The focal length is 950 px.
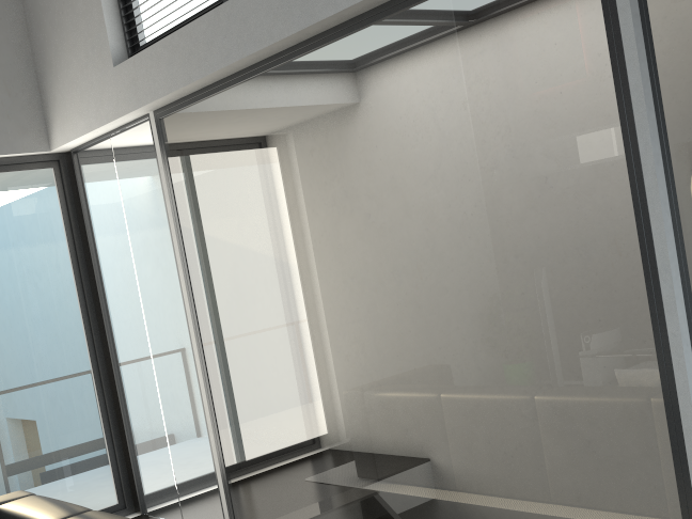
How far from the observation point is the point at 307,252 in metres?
4.87

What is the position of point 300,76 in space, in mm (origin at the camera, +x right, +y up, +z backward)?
(-224, 900, -4707)

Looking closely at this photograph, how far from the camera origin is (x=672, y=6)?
348 centimetres

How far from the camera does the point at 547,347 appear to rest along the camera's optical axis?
12.4ft

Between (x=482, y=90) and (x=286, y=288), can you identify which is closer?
(x=482, y=90)

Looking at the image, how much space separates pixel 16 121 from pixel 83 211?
767 millimetres

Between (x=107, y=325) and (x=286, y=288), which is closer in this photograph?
(x=286, y=288)

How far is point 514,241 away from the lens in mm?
3833

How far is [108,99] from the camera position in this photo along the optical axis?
5.93m

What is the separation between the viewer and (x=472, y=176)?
13.0 feet

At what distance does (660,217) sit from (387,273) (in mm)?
1446

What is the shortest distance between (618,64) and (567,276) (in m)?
0.81

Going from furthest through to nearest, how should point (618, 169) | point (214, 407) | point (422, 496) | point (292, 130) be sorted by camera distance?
point (214, 407)
point (292, 130)
point (422, 496)
point (618, 169)

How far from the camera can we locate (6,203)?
6.58 m

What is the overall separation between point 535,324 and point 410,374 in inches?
31.7

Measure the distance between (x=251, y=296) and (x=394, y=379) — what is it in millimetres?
1179

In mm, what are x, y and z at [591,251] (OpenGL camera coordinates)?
(913, 28, -3561)

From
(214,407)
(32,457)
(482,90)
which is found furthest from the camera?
(32,457)

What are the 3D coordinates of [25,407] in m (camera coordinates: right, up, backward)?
(-2.24, -1.03, -6.51)

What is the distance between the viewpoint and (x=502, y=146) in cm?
381

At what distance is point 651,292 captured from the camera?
339cm

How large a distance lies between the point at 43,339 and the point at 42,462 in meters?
0.87

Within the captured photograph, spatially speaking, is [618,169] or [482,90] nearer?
[618,169]
